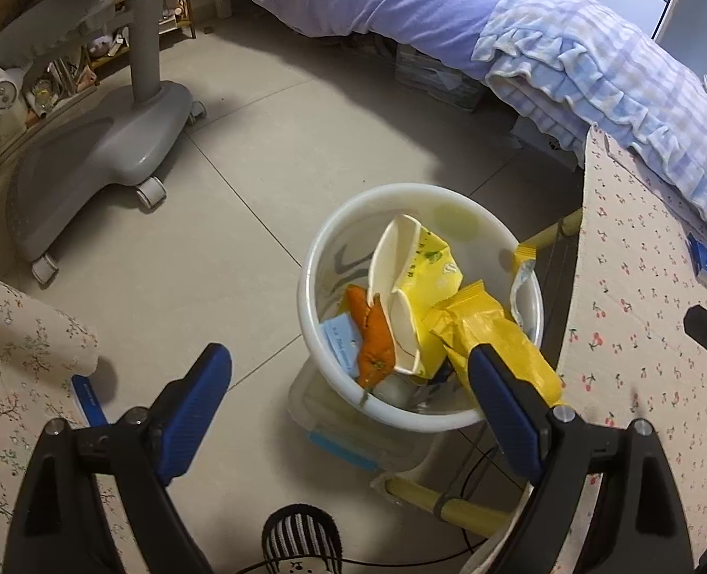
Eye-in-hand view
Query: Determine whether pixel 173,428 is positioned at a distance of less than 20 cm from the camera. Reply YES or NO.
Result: YES
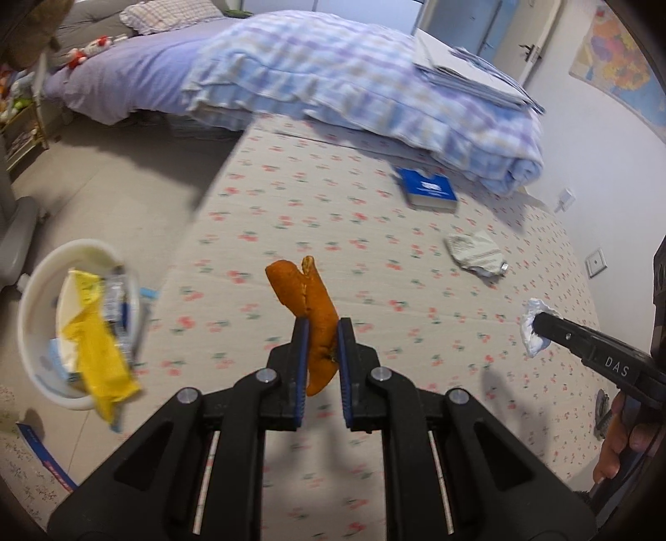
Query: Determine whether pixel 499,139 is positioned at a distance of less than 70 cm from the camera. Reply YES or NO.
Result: YES
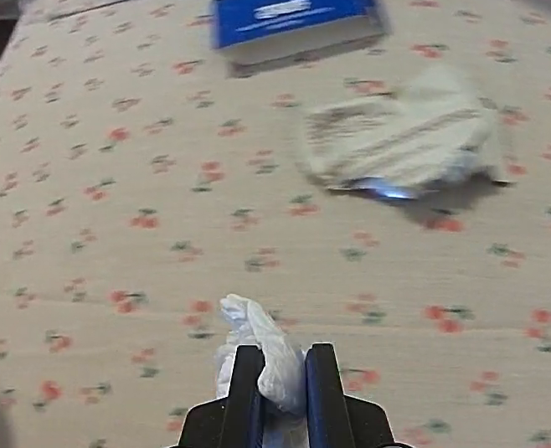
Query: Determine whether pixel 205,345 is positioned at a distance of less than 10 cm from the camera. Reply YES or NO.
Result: NO
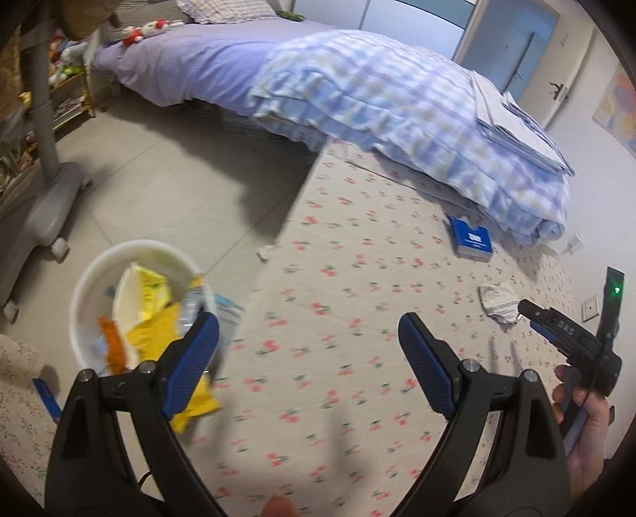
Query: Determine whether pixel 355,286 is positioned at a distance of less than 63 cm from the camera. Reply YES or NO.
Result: YES
